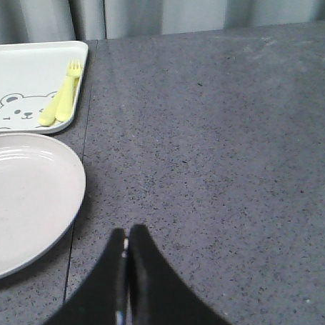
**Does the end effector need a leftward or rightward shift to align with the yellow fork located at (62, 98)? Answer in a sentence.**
I'd say left.

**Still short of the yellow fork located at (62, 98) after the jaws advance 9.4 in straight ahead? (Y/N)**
Y

